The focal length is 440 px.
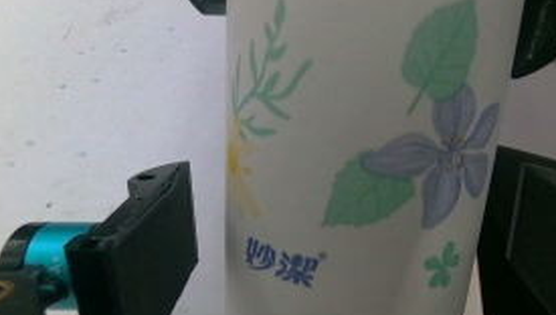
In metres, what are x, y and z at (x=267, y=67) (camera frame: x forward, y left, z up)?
(0.066, 0.001, 0.013)

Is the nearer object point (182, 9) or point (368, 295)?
point (368, 295)

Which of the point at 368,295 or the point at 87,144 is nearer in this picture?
the point at 368,295

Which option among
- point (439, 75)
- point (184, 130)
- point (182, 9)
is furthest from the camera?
point (182, 9)

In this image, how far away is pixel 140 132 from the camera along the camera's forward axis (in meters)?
0.253

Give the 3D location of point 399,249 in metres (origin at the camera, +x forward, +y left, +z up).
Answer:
(0.067, -0.019, -0.014)

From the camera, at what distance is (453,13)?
59mm

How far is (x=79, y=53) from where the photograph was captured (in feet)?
0.964

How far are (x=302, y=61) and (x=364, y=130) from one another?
0.043 ft

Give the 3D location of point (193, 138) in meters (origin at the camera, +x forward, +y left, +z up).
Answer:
(0.247, 0.046, 0.010)

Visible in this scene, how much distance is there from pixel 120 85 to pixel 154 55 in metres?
0.030

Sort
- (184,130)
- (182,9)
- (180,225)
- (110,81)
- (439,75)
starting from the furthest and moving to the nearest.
(182,9) > (110,81) > (184,130) > (180,225) > (439,75)

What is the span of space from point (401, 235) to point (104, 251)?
0.047m

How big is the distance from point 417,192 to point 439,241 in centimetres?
1.0

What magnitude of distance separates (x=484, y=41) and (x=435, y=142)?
0.052 feet

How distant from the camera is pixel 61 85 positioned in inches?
10.97

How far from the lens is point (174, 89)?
0.268 metres

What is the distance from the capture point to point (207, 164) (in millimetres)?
236

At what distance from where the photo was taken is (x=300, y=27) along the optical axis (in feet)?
0.205

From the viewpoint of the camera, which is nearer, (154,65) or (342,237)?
(342,237)

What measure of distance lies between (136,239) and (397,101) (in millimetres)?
52

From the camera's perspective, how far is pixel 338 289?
6.9 cm

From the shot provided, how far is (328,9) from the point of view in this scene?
0.061 metres
